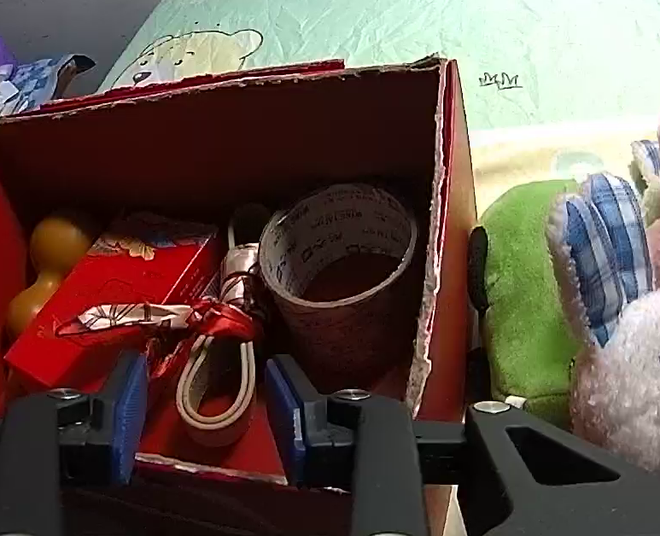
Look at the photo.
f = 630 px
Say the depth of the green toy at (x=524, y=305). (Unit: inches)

10.5 in

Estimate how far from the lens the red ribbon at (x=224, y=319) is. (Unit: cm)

31.9 cm

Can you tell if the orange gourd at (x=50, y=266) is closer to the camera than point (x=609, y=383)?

nope

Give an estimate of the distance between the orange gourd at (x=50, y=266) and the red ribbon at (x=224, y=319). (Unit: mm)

139 mm

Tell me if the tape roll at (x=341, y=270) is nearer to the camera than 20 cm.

nope

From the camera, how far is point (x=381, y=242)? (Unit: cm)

36.8 cm

